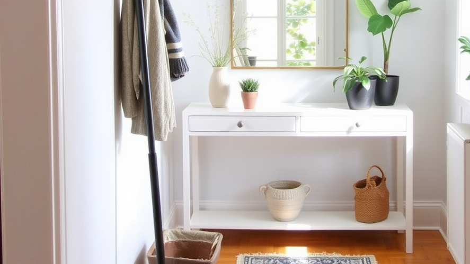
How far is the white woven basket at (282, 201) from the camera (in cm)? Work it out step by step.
Opposite edges: (259, 190), (310, 189)
True span: about 28.1 cm
Span in the image = sqrt((310 - 259)^2 + (190 - 189)^2) = 51 px
Focal length: about 640 px
Distance = focal length * true span / span in the image = 640 * 28.1 / 51 = 352.6 cm
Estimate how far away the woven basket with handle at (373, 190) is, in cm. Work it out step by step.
Opposite edges: (372, 165), (375, 223)
True span: about 32.5 cm
Span in the image = sqrt((375 - 372)^2 + (223 - 165)^2) = 58 px
Distance = focal length * true span / span in the image = 640 * 32.5 / 58 = 358.6 cm
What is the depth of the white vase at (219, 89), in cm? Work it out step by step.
Opposite edges: (219, 66), (219, 108)
True span: about 23.1 cm
Span in the image = 108 - 66 = 42 px
Distance = focal length * true span / span in the image = 640 * 23.1 / 42 = 352.0 cm
